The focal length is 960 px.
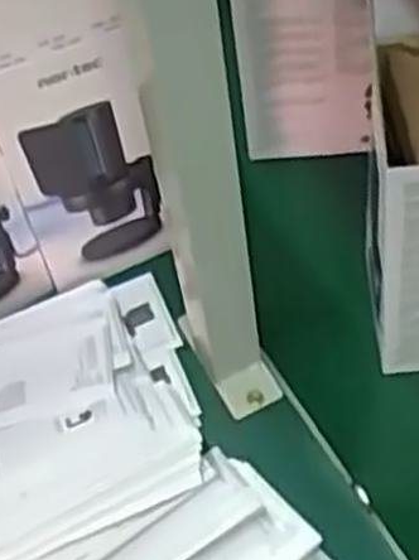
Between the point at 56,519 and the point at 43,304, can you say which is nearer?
the point at 56,519

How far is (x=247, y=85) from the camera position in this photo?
2.538ft

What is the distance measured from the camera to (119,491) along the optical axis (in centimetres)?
61.9

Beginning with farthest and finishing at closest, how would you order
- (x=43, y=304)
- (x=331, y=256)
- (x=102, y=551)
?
(x=331, y=256), (x=43, y=304), (x=102, y=551)

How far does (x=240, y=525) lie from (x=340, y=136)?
361 mm

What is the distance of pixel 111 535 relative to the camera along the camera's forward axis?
60.9 centimetres

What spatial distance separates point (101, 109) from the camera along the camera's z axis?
64.1 centimetres

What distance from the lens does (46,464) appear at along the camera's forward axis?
0.641 m

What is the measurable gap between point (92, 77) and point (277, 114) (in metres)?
0.225

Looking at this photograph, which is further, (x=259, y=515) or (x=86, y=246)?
(x=86, y=246)

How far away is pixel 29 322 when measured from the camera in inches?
28.64

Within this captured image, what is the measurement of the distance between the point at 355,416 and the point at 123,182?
0.309 meters

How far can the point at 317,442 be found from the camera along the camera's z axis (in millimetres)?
660

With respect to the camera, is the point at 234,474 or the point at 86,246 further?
the point at 86,246

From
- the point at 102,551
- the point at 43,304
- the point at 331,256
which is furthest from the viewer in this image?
the point at 331,256

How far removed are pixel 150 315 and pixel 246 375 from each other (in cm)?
9.3

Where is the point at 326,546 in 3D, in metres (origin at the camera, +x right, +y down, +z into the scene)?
(0.075, 0.169, 0.621)

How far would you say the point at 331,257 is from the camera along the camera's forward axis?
0.867m

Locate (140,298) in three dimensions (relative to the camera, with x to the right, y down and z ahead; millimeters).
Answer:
(-54, 14, 767)

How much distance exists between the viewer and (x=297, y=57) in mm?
749

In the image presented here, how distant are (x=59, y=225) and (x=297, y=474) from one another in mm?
246

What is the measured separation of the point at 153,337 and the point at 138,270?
6.6cm

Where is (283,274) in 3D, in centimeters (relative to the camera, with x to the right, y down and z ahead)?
(6.8, -0.6, 88.3)
